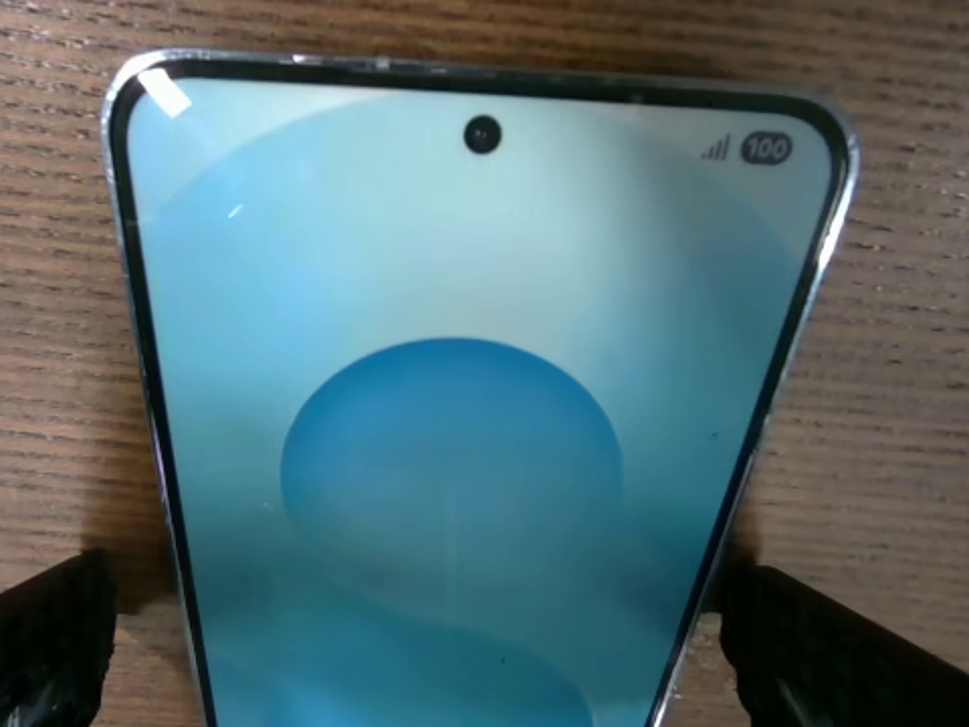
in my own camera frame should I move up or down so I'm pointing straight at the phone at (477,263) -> up
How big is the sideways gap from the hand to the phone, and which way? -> right by 0.006 m
